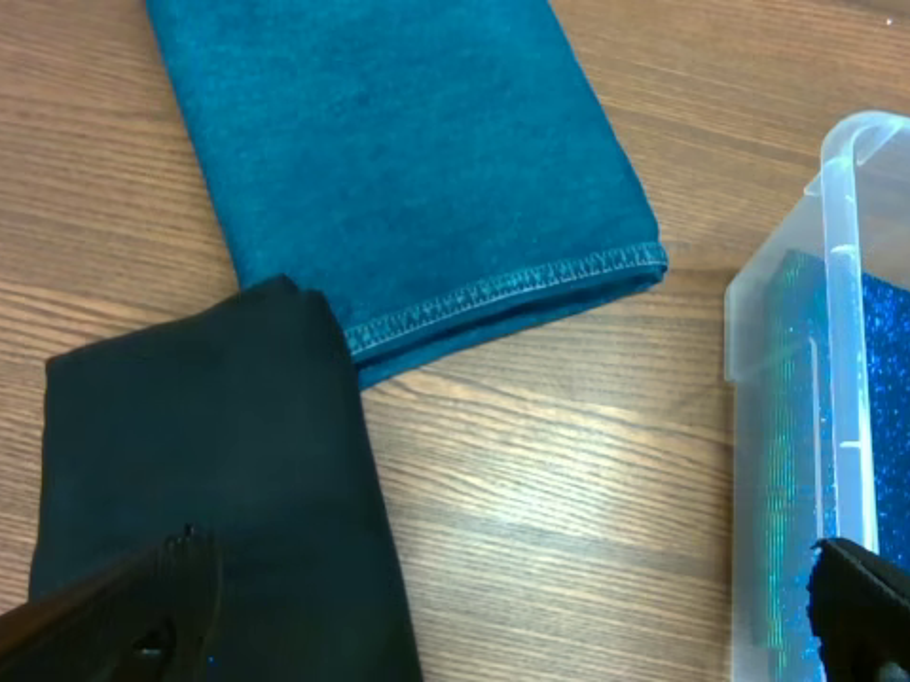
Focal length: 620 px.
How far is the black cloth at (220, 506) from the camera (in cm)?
25.4
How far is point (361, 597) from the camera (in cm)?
26.0
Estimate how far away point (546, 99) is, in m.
0.346
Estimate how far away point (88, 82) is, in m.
0.371
